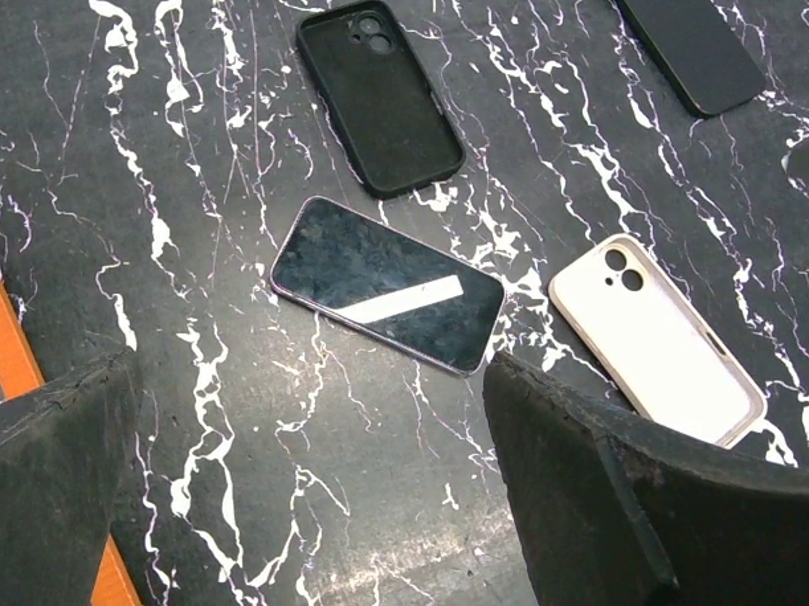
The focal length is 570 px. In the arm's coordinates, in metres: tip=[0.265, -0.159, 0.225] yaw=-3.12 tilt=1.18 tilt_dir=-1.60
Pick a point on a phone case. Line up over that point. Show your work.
Phone case: pixel (679, 375)
Spot straight below the gripper: (277, 426)
Error right in the image ≈ 0.270 m
Error up in the image ≈ 0.034 m
Image right, in the arm's axes = (cos(yaw), sin(yaw)) = (cos(-3.12), sin(-3.12)) = (-1.000, -0.022)
Image up, in the arm's axes = (-sin(yaw), cos(yaw)) = (0.022, -1.000)
Move = error right × image right + error up × image up = 0.270 × (-1.000, -0.022) + 0.034 × (0.022, -1.000) = (-0.269, -0.040) m
New position = tip + move = (0.265, -0.159) + (-0.269, -0.040) = (-0.004, -0.199) m
Distance to move = √((-0.269)² + (-0.040)²) = 0.272 m
Already lined up (within 0.02 m)? 0.272 ≥ 0.02, so no
